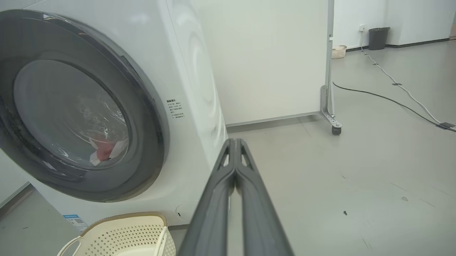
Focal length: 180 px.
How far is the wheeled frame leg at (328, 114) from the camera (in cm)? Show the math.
Actual size ≈ 25.4 cm
Edge pixels: (320, 91), (336, 134)
Apparent size = √((336 − 320)² + (134 − 91)²) = 46 px
Distance from the camera = focal length × actual size ÷ apparent size = 180 × 25.4 ÷ 46 = 99.4 cm
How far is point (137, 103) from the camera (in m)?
0.35
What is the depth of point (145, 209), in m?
0.56
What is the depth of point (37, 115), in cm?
44.3
